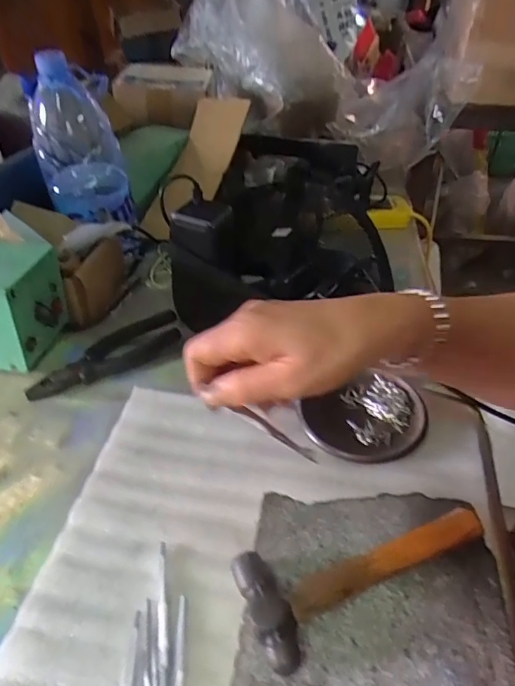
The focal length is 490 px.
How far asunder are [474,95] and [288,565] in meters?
0.83

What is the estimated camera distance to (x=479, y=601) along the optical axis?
0.936 ft

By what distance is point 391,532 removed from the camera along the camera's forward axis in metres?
0.32

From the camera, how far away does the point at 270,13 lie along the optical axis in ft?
2.82

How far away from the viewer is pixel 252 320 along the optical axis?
0.928 feet

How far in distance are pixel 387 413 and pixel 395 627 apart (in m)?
0.20

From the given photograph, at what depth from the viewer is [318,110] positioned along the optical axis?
79.9 centimetres

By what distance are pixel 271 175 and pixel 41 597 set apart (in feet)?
1.98

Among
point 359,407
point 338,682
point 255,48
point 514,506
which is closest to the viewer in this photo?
point 338,682

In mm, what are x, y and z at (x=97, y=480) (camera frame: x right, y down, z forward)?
(-134, 115, 412)

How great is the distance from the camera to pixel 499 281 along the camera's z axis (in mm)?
1527

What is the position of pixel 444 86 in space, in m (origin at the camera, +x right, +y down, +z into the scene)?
(0.303, -0.415, 0.788)

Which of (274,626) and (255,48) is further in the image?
(255,48)

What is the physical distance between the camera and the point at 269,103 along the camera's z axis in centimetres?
86.0

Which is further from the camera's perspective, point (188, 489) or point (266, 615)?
point (188, 489)

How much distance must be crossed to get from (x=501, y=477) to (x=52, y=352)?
2.781 feet

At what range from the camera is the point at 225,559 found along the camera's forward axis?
0.36 meters

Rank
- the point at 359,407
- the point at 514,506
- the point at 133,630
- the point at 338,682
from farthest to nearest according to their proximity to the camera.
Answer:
1. the point at 514,506
2. the point at 359,407
3. the point at 133,630
4. the point at 338,682

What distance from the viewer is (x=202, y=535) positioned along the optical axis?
37.5cm

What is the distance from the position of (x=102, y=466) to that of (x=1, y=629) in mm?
131

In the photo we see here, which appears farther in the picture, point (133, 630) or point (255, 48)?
point (255, 48)

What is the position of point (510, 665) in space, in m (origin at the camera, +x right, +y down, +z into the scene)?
(0.136, 0.174, 0.262)

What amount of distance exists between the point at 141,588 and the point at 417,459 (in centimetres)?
23.9
